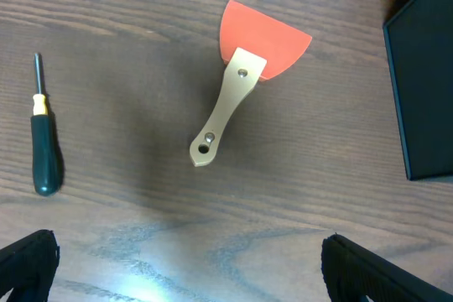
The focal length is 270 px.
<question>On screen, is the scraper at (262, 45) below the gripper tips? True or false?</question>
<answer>False.</answer>
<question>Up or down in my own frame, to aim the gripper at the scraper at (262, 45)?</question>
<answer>To aim directly at the scraper at (262, 45), the end effector must shift, in its own frame, up.</answer>
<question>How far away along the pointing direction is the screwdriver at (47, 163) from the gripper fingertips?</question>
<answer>I'd say 14.5 cm.</answer>
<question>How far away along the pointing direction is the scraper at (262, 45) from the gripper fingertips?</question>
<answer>I'd say 23.5 cm.</answer>
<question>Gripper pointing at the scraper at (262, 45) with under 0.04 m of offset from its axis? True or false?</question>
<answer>false</answer>
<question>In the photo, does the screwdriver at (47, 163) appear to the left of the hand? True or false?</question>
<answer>true</answer>
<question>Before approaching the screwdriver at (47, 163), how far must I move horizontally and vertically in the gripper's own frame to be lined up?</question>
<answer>Move the gripper 13.0 cm to the left and 4.6 cm down.</answer>
